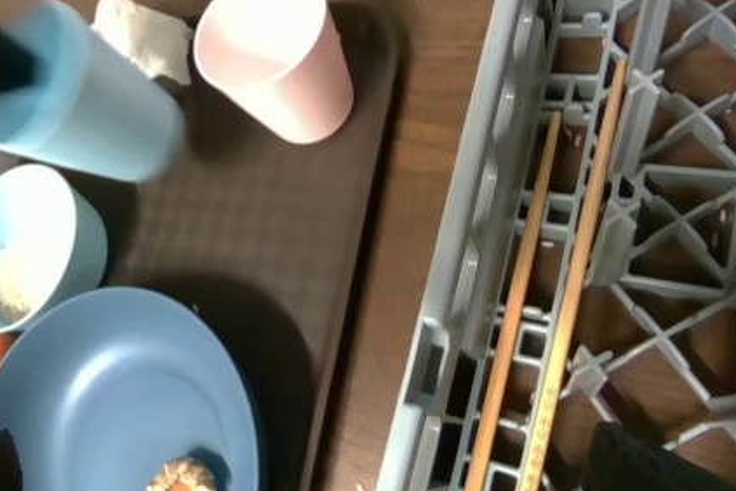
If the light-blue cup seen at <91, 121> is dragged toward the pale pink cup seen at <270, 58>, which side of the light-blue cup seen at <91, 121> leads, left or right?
right

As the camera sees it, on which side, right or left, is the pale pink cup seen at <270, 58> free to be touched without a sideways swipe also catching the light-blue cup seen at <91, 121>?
right

